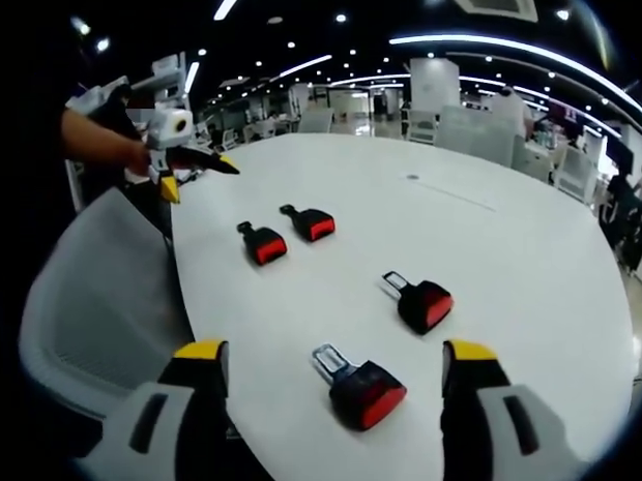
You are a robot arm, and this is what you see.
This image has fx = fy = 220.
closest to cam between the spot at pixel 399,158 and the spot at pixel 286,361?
The spot at pixel 286,361
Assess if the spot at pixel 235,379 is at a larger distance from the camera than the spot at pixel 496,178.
No
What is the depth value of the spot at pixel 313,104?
Approx. 220.7 inches
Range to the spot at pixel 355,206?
Approx. 17.3 inches
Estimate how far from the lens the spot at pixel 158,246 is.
Approx. 14.4 inches
